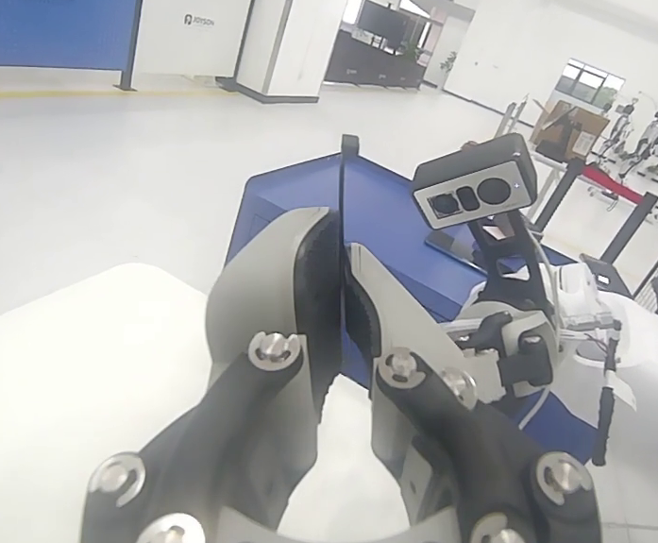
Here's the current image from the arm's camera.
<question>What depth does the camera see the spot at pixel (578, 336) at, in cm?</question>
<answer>29.4cm.</answer>
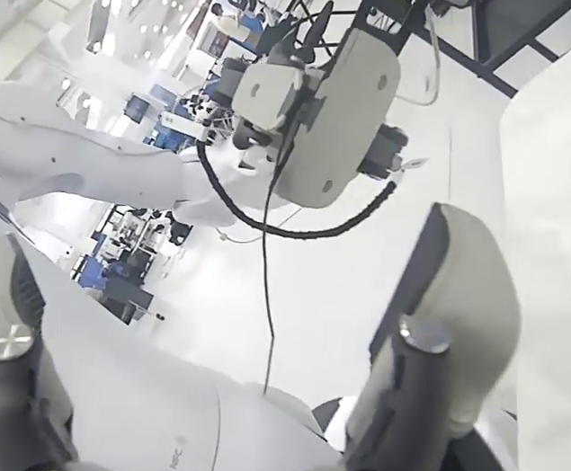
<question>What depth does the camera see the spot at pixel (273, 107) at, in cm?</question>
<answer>19.3cm.</answer>
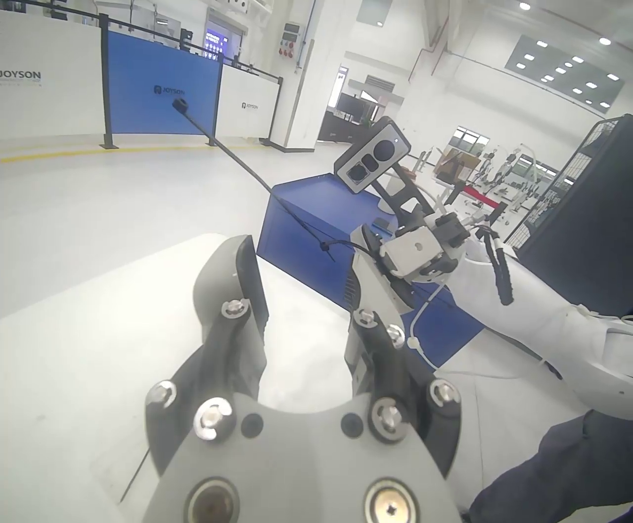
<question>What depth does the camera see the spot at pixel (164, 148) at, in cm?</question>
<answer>285.2cm.</answer>
